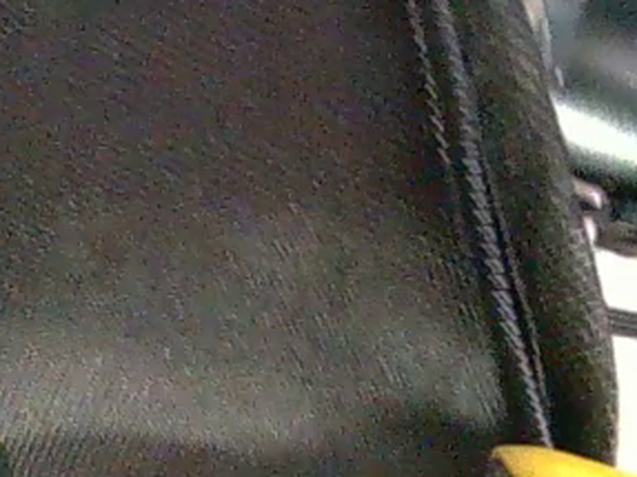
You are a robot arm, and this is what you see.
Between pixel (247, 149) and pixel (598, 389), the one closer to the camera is pixel (598, 389).
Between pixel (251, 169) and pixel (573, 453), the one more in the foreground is pixel (573, 453).
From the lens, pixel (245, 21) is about 12.0 cm away.
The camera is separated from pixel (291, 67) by 11.9 cm.
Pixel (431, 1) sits 10.6 cm from the camera.
